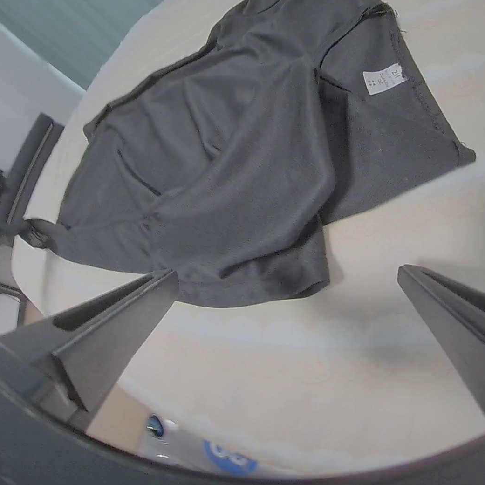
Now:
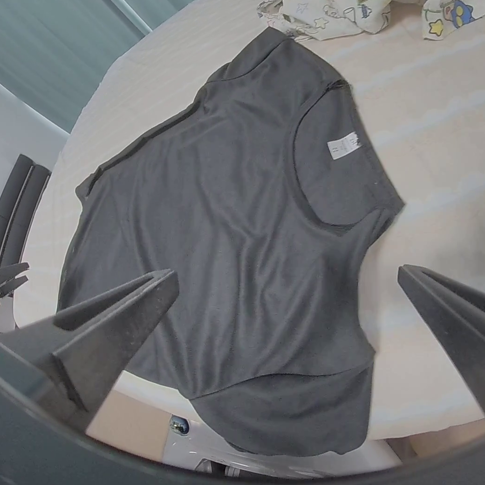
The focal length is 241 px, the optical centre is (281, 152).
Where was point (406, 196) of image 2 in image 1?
[473, 145]
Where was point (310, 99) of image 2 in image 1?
[341, 28]
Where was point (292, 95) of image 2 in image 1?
[320, 24]
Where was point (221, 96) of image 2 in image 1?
[237, 32]
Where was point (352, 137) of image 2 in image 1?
[395, 69]
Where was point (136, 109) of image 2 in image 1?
[150, 58]
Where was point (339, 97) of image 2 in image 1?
[379, 25]
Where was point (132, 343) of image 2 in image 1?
on the gripper
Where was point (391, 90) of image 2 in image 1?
[446, 20]
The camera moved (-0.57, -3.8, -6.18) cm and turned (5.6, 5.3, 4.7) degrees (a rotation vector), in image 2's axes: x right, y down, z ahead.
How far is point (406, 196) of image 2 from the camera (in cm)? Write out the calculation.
In image 1: (473, 145)
Lens distortion: too large to triangulate
Estimated depth ≈ 19.1 cm
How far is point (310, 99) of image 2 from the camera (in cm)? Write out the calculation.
In image 1: (341, 28)
Lens distortion: too large to triangulate
Estimated depth ≈ 29.5 cm
